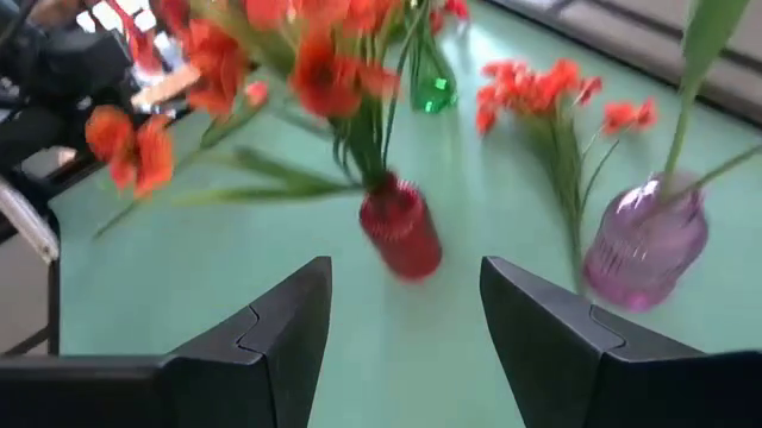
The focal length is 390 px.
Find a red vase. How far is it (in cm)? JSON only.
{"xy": [395, 219], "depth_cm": 31.1}
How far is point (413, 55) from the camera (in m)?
0.46
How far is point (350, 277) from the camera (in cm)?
40.1
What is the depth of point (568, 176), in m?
0.37
